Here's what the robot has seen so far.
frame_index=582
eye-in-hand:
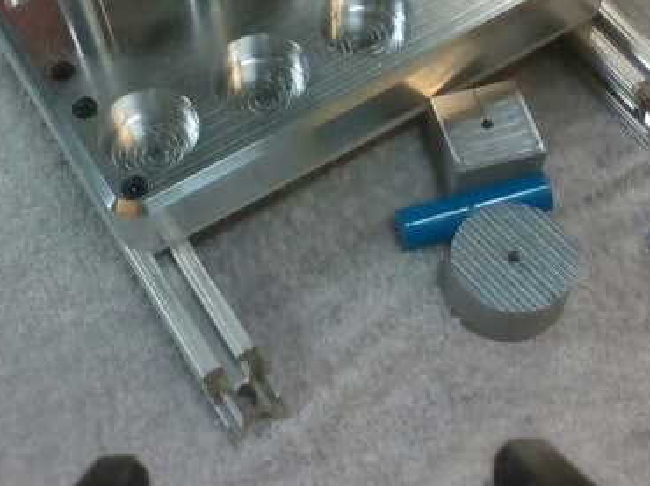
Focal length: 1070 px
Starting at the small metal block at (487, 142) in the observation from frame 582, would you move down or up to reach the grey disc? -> Down.
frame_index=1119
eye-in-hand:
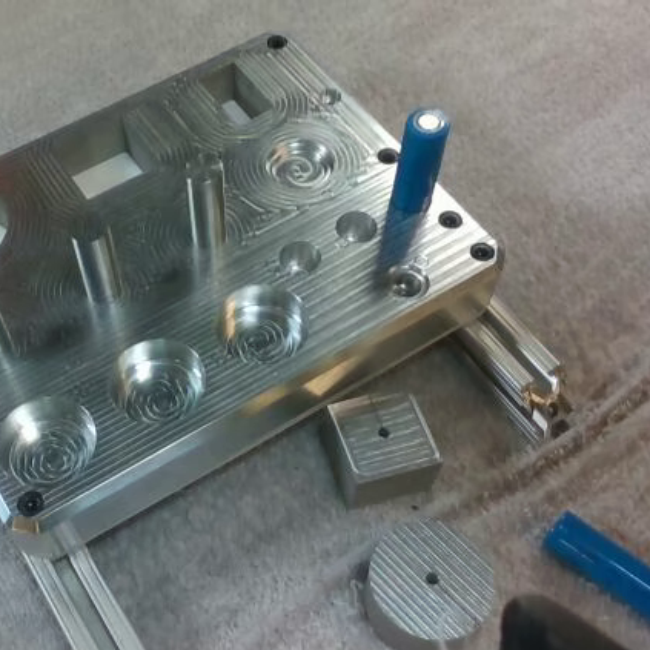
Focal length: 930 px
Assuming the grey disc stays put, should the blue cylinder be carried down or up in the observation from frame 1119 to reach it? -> Down.
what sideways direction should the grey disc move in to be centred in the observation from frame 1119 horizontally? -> Left.
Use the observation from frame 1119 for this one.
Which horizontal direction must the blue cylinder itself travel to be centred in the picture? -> Left.
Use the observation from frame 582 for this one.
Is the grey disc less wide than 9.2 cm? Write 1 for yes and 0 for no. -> 1
